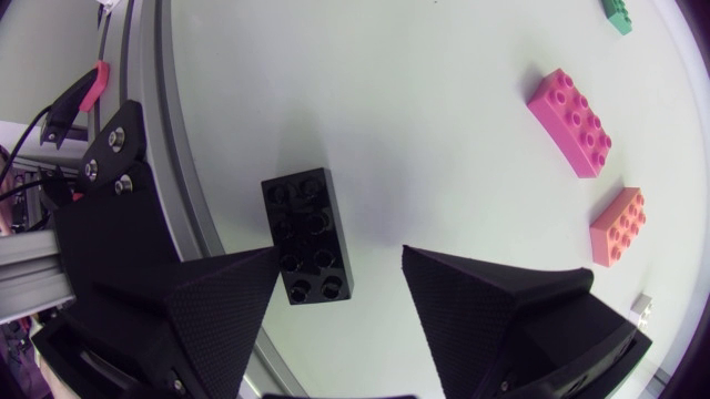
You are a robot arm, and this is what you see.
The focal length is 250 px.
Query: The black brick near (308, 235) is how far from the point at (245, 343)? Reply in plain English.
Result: I'd say 56 millimetres.
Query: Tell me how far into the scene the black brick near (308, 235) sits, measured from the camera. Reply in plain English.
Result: Estimated at 113 millimetres.
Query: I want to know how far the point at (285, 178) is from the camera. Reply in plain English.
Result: I'd say 115 millimetres.
